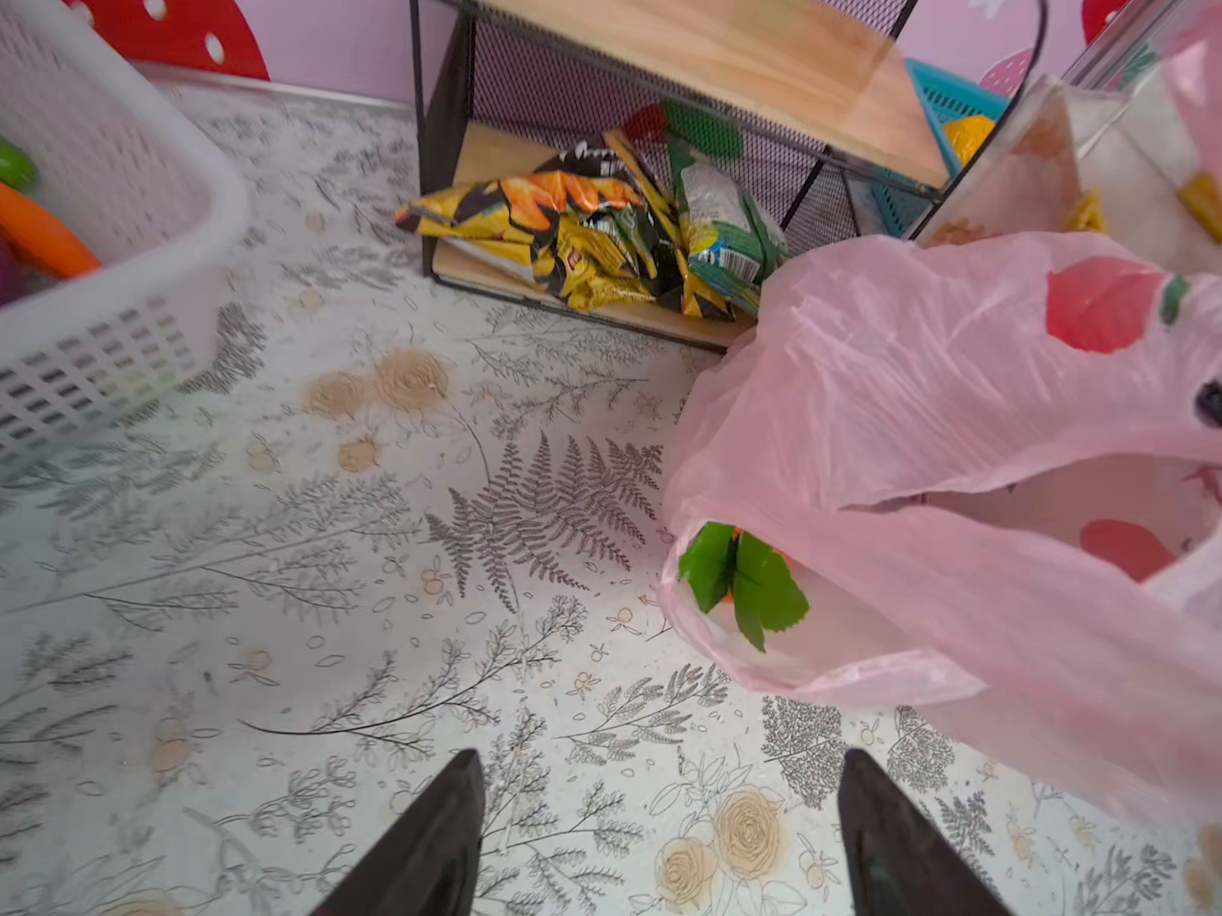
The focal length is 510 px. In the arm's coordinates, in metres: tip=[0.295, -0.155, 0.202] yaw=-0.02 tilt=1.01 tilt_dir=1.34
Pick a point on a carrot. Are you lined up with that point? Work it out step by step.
Carrot: pixel (68, 252)
Spot straight below the gripper: (534, 790)
Gap right in the image: about -0.257 m
Gap up in the image: about 0.220 m
Image right, in the arm's axes = (cos(yaw), sin(yaw)) = (cos(-0.02), sin(-0.02)) = (1.000, -0.020)
Image up, in the arm's axes = (-sin(yaw), cos(yaw)) = (0.020, 1.000)
Move = gap right * image right + gap up * image up = -0.257 * (1.000, -0.020) + 0.220 * (0.020, 1.000) = (-0.253, 0.225) m
New position = tip + move = (0.295, -0.155) + (-0.253, 0.225) = (0.042, 0.070) m
Length of the move = sqrt((-0.253)^2 + 0.225^2) = 0.339 m
Lined up (within 0.02 m)? 0.339 >= 0.02, so no
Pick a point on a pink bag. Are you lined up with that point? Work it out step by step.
Pink bag: pixel (934, 355)
Spot straight below the gripper: (534, 790)
Gap right in the image: about 0.109 m
Gap up in the image: about 0.130 m
Image right, in the arm's axes = (cos(yaw), sin(yaw)) = (cos(-0.02), sin(-0.02)) = (1.000, -0.020)
Image up, in the arm's axes = (-sin(yaw), cos(yaw)) = (0.020, 1.000)
Move = gap right * image right + gap up * image up = 0.109 * (1.000, -0.020) + 0.130 * (0.020, 1.000) = (0.112, 0.128) m
New position = tip + move = (0.295, -0.155) + (0.112, 0.128) = (0.407, -0.027) m
Length of the move = sqrt(0.112^2 + 0.128^2) = 0.170 m
Lined up (within 0.02 m)? 0.170 >= 0.02, so no
